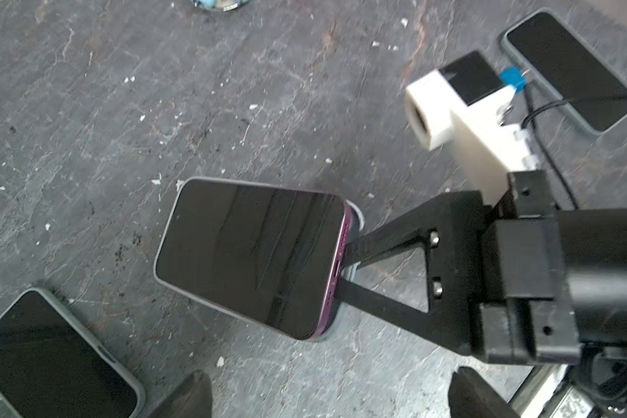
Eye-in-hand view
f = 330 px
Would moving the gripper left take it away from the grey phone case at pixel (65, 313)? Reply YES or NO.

NO

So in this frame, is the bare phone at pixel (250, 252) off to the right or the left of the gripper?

left

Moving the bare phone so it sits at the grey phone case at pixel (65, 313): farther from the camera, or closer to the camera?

farther

